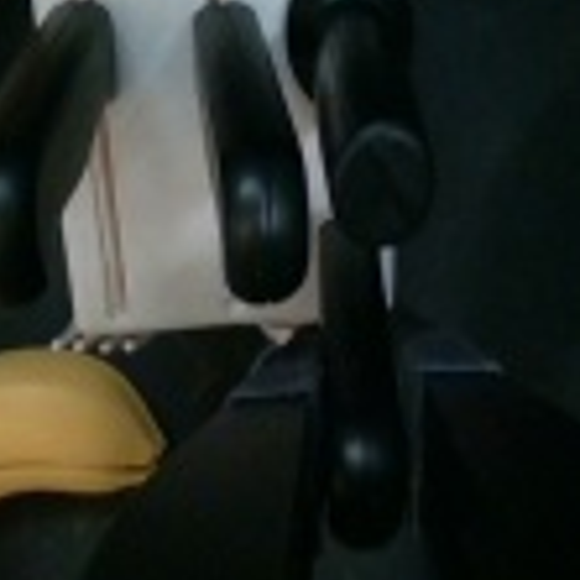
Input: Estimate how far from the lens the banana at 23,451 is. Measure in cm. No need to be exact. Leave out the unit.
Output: 24
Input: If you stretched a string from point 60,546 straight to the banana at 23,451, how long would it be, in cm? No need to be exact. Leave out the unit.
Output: 3
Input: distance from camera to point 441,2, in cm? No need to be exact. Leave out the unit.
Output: 27
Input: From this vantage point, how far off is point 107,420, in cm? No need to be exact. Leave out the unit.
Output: 24
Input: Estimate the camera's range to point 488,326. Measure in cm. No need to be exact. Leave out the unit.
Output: 26
